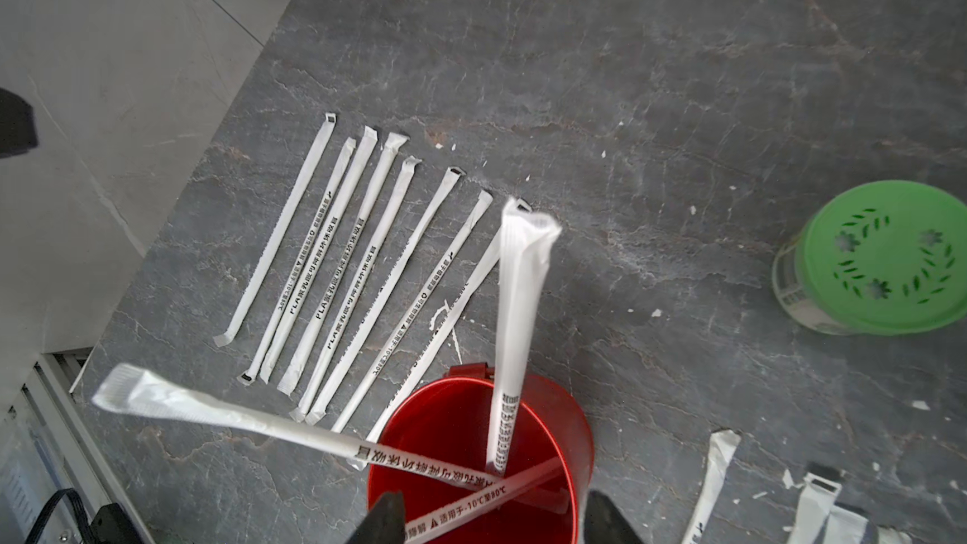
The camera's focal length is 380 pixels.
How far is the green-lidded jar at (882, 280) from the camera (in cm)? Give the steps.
Physical size: about 6.9 cm
Edge pixels: (882, 181), (882, 335)
Size in pixels = 335 - 181 = 154 px
Distance from the camera = focal length * physical size / size in pixels = 380 * 6.9 / 154 = 17.0 cm
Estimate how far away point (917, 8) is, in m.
0.23
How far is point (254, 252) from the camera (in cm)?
36.5
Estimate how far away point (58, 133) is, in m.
0.37
